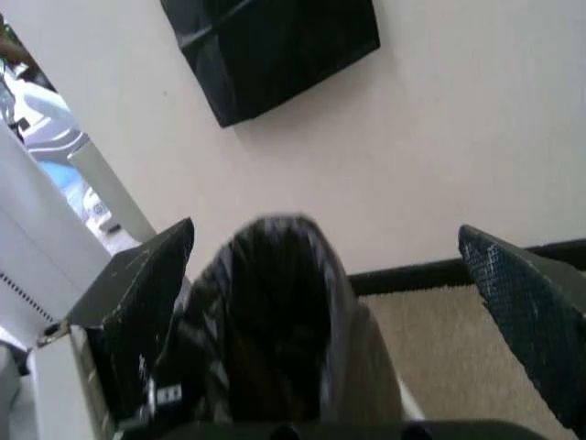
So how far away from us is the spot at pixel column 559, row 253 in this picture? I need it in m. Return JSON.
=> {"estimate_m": 0.493}
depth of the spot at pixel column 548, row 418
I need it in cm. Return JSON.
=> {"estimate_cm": 42.9}
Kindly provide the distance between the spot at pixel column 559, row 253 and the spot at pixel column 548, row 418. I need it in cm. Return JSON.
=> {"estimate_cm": 20.3}
